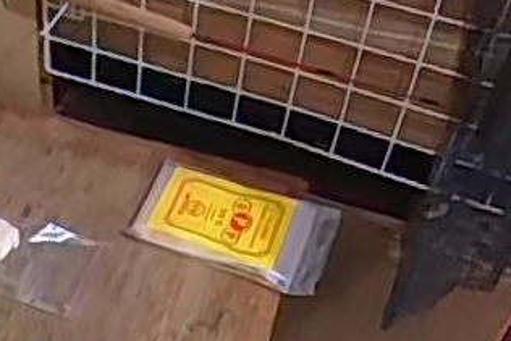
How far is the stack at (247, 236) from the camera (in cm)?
96.5
